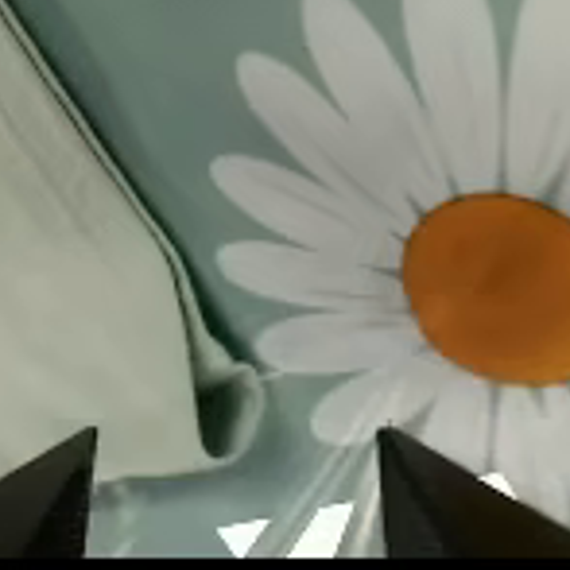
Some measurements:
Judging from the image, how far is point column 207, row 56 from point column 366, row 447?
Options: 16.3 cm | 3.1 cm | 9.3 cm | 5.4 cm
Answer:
9.3 cm
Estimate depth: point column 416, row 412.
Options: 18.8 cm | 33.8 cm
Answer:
18.8 cm
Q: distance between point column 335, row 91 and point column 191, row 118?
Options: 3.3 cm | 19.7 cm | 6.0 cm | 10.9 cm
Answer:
3.3 cm
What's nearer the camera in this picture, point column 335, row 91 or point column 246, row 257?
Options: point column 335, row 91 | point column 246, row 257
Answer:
point column 335, row 91
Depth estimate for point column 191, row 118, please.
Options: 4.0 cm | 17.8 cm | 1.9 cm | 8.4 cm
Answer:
17.8 cm
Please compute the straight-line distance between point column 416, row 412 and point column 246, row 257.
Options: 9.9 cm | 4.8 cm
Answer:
4.8 cm
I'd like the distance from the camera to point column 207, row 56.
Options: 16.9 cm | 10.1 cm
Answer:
16.9 cm
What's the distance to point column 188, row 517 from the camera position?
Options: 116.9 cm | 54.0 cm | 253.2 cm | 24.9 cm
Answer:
24.9 cm
